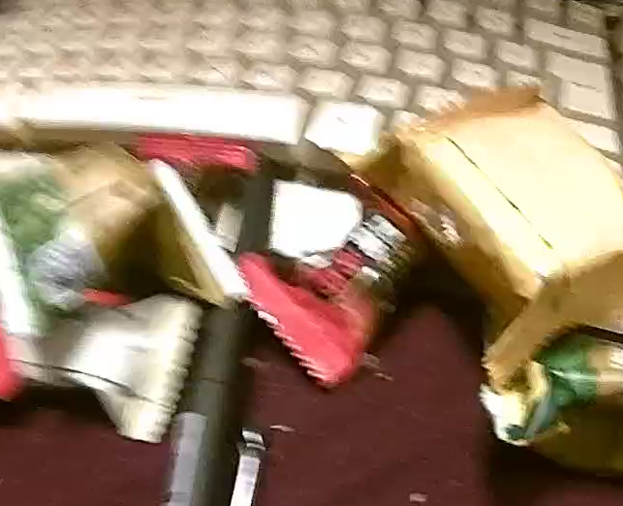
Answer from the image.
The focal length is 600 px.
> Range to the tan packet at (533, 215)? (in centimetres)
11.8 cm.
